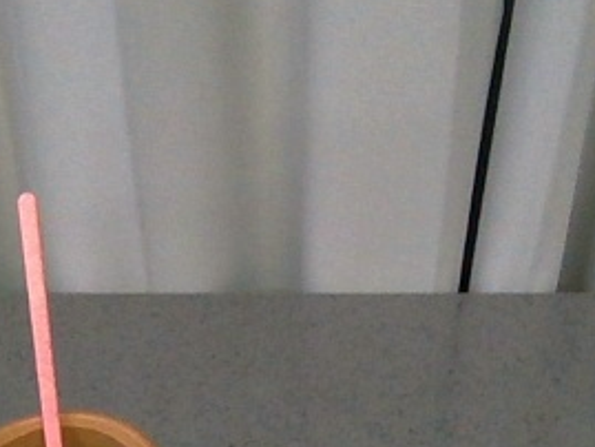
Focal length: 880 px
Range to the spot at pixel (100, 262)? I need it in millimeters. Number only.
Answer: 641
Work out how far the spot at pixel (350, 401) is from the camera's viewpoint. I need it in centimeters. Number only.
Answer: 54.6
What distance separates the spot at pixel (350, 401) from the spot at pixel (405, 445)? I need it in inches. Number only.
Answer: 2.0
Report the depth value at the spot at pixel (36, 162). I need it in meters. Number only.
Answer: 0.616
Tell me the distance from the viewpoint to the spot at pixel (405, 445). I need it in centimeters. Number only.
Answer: 51.1
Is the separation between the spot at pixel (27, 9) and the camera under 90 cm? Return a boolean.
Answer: True
